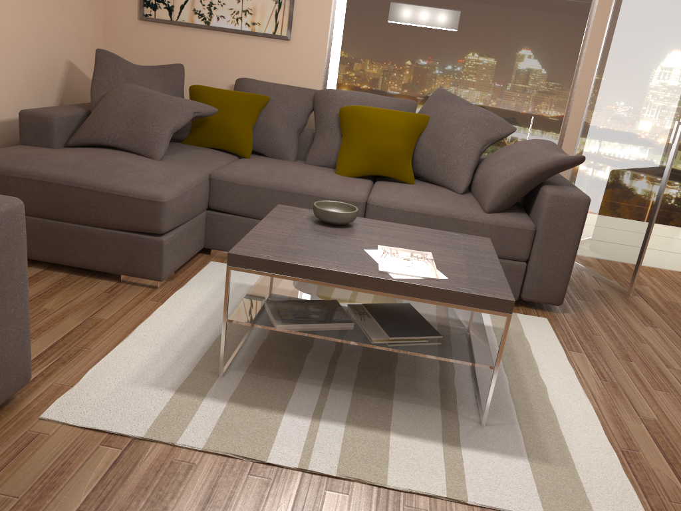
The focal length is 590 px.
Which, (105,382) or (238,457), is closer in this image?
(238,457)

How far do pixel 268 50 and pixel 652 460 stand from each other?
3941 mm

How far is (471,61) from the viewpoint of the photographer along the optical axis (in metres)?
4.66

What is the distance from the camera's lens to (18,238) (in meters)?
1.95

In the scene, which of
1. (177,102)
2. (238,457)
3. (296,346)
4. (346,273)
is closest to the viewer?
(238,457)

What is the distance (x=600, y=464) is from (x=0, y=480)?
206 centimetres

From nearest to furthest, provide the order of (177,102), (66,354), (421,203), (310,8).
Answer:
(66,354) < (421,203) < (177,102) < (310,8)

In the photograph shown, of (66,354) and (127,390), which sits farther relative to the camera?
(66,354)

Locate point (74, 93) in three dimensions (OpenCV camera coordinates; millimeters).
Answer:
(-2104, -1279, 4659)

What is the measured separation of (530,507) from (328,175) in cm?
248

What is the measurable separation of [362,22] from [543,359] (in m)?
3.03

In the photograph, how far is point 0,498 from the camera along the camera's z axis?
1.71m

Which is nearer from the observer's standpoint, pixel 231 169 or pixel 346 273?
pixel 346 273

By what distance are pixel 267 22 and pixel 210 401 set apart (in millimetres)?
3439

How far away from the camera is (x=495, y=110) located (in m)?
4.74

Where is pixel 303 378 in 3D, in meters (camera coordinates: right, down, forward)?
(-0.16, 0.53, 2.54)

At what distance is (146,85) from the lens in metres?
4.16

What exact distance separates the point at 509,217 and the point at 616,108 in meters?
1.53

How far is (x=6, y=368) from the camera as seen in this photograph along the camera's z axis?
6.56 feet

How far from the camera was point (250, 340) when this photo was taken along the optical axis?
110 inches

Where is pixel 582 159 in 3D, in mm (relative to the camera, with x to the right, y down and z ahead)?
(1413, -562, 3448)

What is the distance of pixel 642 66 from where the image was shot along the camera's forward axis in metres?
4.12

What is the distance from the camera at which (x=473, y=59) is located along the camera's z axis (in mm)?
4655
